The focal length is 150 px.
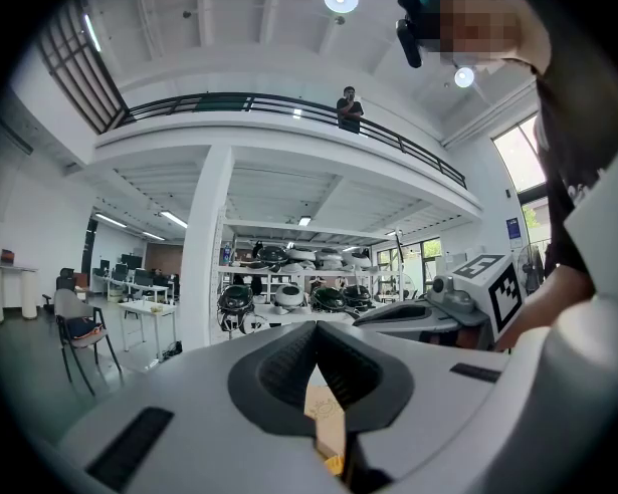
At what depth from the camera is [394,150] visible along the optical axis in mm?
1740

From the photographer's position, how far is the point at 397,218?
337.4cm

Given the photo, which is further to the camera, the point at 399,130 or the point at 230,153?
the point at 399,130

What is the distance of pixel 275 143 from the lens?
55.09 inches

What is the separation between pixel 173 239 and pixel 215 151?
5.887 m

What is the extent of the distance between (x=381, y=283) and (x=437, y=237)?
3.299 m

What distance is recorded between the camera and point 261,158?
58.97 inches

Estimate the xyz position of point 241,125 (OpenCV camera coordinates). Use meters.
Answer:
(-0.742, -1.330, 1.309)

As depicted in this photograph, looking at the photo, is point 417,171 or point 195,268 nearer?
point 195,268

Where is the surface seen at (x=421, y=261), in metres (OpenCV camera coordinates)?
(3.935, 0.527, 4.577)

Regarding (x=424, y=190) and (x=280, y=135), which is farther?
(x=424, y=190)

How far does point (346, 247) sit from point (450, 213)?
344.5cm

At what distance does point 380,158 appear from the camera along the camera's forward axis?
68.29 inches

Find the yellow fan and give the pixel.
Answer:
(334, 461)

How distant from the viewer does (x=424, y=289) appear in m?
4.307

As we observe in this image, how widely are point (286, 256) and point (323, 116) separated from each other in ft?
7.344

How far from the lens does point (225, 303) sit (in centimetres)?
117.9

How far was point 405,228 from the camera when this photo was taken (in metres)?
4.463
